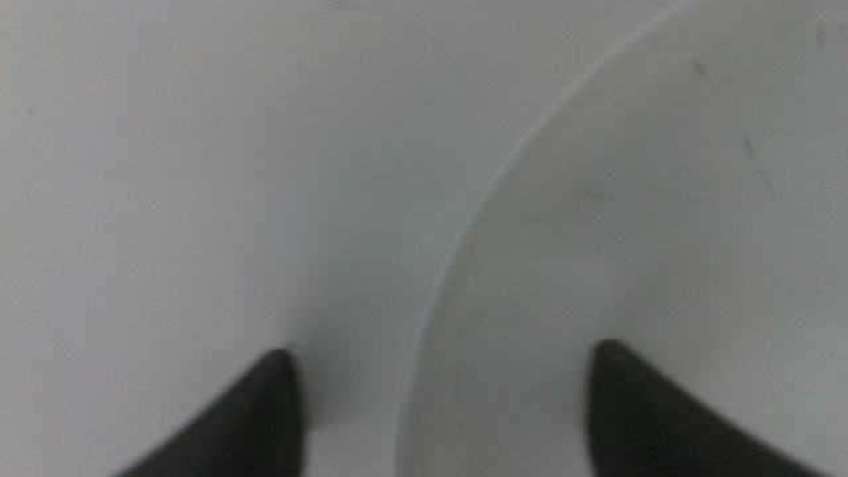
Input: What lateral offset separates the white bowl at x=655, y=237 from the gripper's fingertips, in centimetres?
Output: 4.4 cm right or so.
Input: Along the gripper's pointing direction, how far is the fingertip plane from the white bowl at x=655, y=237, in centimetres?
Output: About 1.8 cm.
